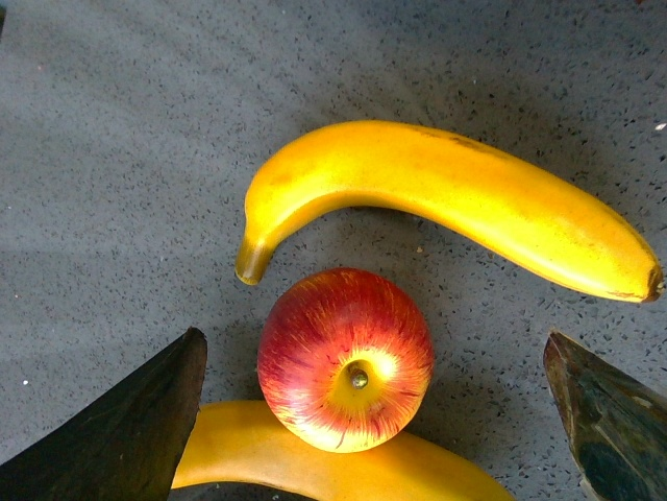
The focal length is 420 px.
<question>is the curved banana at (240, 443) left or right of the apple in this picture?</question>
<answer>Left</answer>
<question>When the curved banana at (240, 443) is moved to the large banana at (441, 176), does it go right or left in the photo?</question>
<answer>Right</answer>
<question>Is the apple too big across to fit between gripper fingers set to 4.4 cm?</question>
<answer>Yes</answer>
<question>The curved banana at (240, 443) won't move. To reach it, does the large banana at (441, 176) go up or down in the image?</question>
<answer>Down</answer>
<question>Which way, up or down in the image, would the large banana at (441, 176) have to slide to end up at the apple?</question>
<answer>Down</answer>
